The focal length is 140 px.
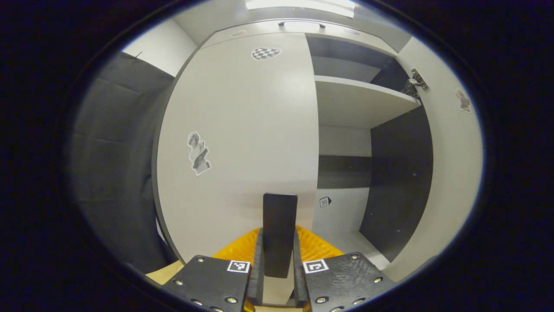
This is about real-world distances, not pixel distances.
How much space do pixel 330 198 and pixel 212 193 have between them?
443mm

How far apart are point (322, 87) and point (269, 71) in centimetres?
10.7

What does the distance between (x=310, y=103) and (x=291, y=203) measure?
0.445 ft

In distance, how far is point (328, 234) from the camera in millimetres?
471

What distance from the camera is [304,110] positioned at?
16.2 centimetres

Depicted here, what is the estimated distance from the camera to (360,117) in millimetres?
346

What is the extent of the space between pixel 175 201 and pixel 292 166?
0.21 meters

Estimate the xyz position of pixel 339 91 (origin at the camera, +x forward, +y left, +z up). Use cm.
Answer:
(22.2, -12.4, 14.9)

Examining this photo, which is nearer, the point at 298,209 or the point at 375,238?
the point at 298,209

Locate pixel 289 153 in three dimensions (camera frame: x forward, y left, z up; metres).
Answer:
(0.161, -0.016, 0.006)

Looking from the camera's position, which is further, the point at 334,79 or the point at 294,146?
the point at 334,79

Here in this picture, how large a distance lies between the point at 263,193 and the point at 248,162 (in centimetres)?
4.7

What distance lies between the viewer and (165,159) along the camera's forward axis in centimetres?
18.5

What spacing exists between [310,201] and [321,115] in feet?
1.04

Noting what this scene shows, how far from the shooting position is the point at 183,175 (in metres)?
0.18

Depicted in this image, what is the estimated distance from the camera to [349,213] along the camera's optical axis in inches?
18.40

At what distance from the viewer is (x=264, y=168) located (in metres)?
0.16

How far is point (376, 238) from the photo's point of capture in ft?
0.98

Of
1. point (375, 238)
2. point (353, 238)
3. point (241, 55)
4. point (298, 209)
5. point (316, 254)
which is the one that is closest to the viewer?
point (316, 254)

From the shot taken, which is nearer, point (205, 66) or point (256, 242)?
point (256, 242)

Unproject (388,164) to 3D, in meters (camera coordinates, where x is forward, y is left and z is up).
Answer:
(0.330, -0.352, -0.021)

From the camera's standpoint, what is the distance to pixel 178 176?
0.589ft

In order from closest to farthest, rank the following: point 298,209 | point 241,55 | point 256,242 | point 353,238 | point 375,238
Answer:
point 256,242 → point 298,209 → point 241,55 → point 375,238 → point 353,238
